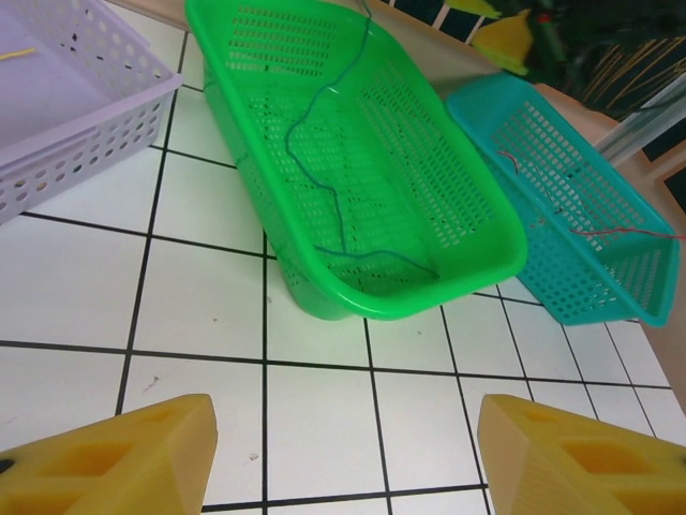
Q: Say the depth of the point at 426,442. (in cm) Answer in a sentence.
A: From the look of it, the point at 426,442 is 37 cm from the camera.
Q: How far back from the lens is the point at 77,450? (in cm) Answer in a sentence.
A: Relative to the camera, the point at 77,450 sits at a depth of 7 cm.
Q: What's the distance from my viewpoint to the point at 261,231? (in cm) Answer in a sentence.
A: The distance from the camera to the point at 261,231 comes out to 40 cm.
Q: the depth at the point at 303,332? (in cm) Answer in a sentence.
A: The point at 303,332 appears at a camera distance of 37 cm.
